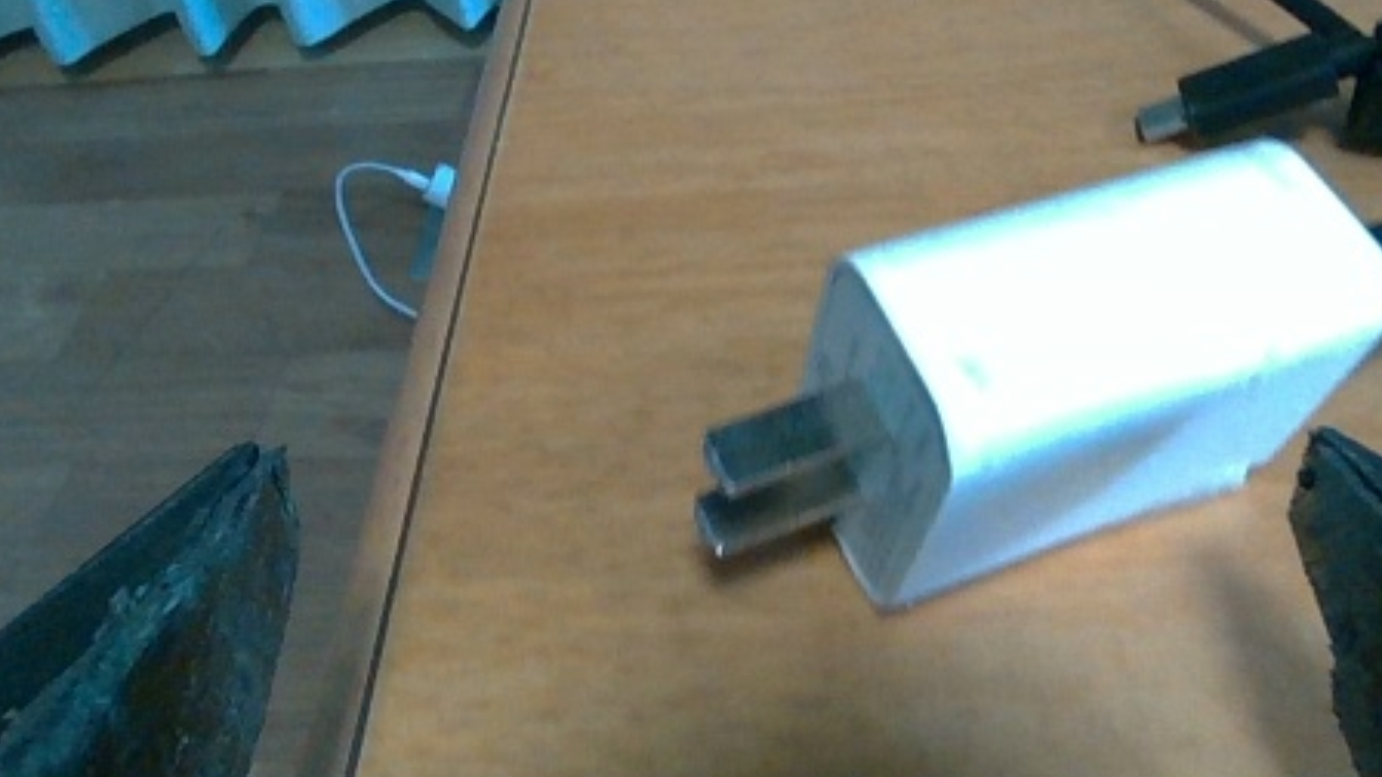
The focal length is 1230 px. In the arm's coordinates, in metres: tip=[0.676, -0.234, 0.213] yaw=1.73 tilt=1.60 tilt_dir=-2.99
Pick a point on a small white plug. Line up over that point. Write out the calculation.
Small white plug: at (1038, 374)
Spot straight below the gripper: (769, 750)
Gap right in the image ≈ 0.025 m
Gap up in the image ≈ 0.008 m
Image right, in the arm's axes = (cos(yaw), sin(yaw)) = (cos(1.73), sin(1.73)) = (-0.159, 0.987)
Image up, in the arm's axes = (-sin(yaw), cos(yaw)) = (-0.987, -0.159)
Move = gap right × image right + gap up × image up = 0.025 × (-0.159, 0.987) + 0.008 × (-0.987, -0.159) = (-0.012, 0.023) m
Goal = tip + move = (0.676, -0.234) + (-0.012, 0.023) = (0.664, -0.211) m
Distance to move = √((-0.012)² + 0.023²) = 0.026 m
Lined up before moving (within 0.02 m)? 0.026 ≥ 0.02, so no
